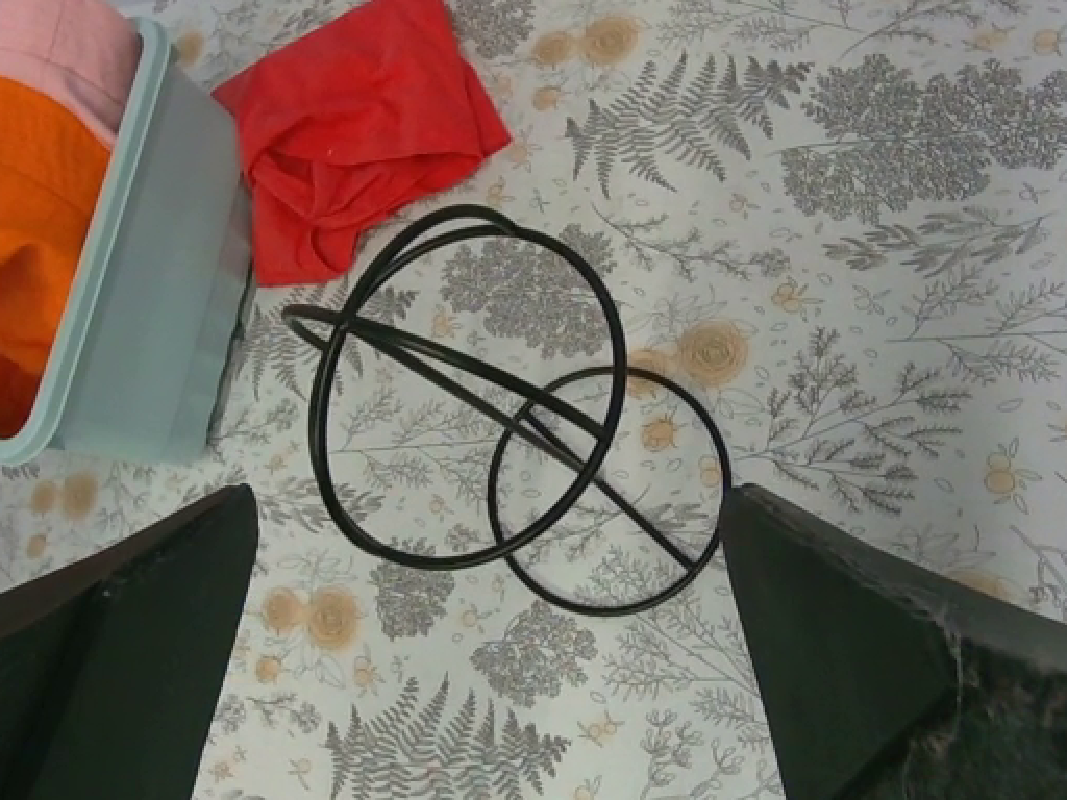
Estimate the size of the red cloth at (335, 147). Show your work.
Physical span ≈ 18.1 cm
Edge pixels: (253, 192), (474, 71)
Span in the image = √((474 − 253)² + (192 − 71)²) = 252 px
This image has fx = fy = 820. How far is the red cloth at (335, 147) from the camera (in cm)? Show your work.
Depth = focal length × physical span / span in the image = 820 × 18.1 / 252 = 58.9 cm
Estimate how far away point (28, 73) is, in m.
0.475
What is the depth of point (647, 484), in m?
0.466
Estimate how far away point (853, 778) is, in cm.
9.5
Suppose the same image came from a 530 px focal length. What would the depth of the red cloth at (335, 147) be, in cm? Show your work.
Depth = focal length × physical span / span in the image = 530 × 18.1 / 252 = 38.1 cm
